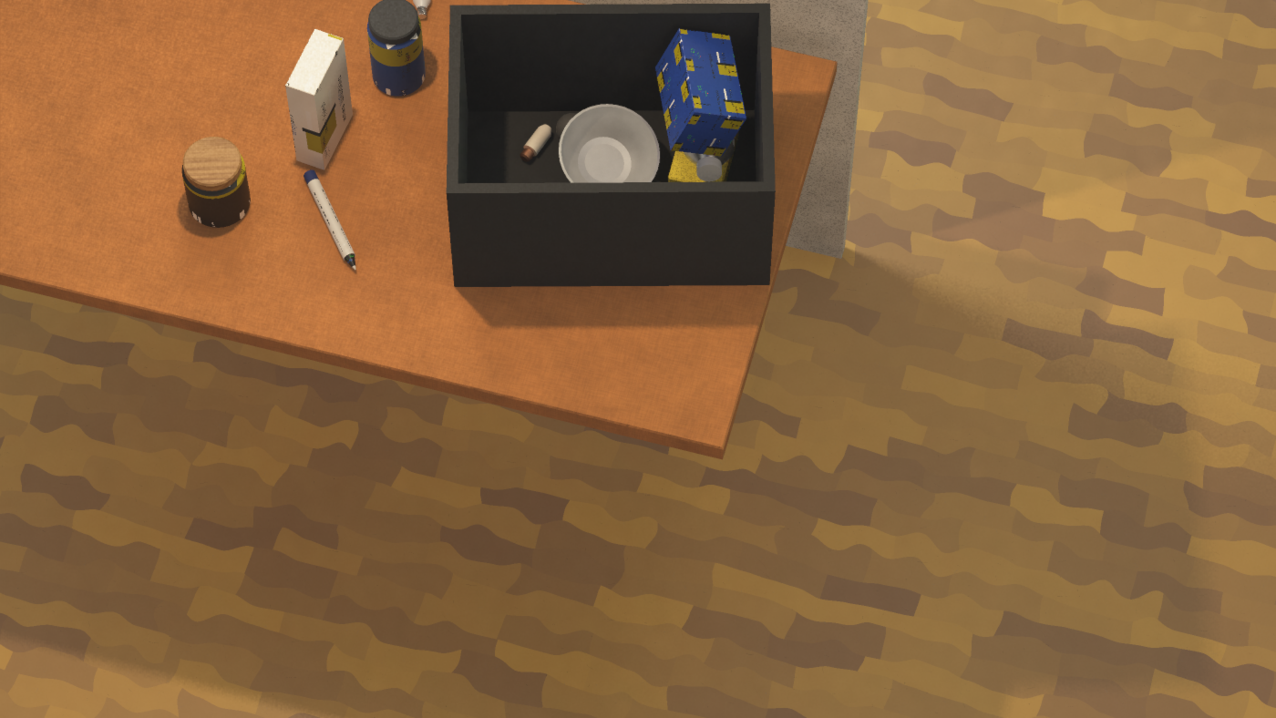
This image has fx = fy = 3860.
Tell me the distance from the camera to the jar at pixel column 396, row 47. In m, please. No need to be exact.
4.7 metres
So how far is the jar at pixel column 396, row 47 from the marker at pixel column 330, row 218 in m? No need to be exact.
0.2 metres
State how much farther from the camera the surface at column 872, row 28 is than the bowl at pixel column 609, row 147. In m, please. No need to be exact.
0.9 metres
How far apart, point to point, are the bowl at pixel column 609, row 147 and the surface at column 872, row 28 in m? No need to be exact.
1.0 metres
Estimate, in the real 3D scene, the distance from the surface at column 880, row 583 to the surface at column 790, row 239. In m, please. No need to be exact.
0.5 metres
Give the 3D distance separating the surface at column 754, row 364 and the surface at column 824, row 161. In m, please. No need to be exact.
0.3 metres
Of the surface at column 790, row 239 and the marker at pixel column 330, row 218, which is a longer way from the camera?
the surface at column 790, row 239
